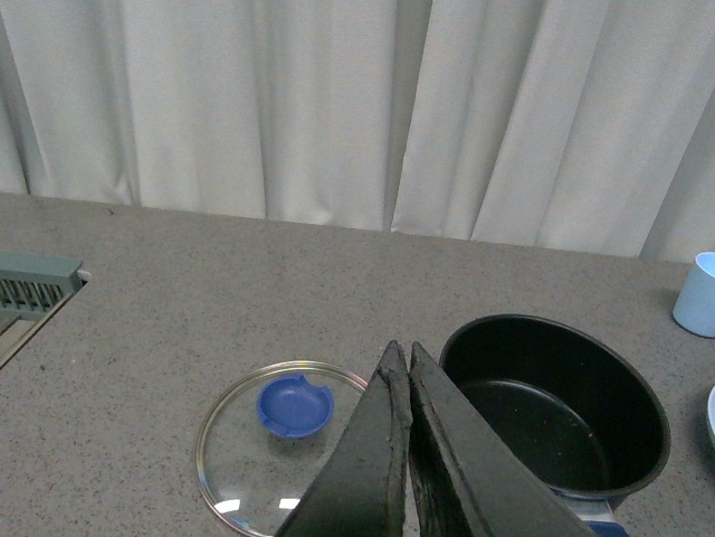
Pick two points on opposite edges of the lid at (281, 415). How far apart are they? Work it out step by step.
True size ≈ 16.3 cm
Edge pixels: (215, 512), (318, 362)
Size in the image = √((318 − 215)² + (512 − 362)²) = 182 px
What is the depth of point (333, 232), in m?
0.683
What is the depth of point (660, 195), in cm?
63.9
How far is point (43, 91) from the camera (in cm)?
61.0
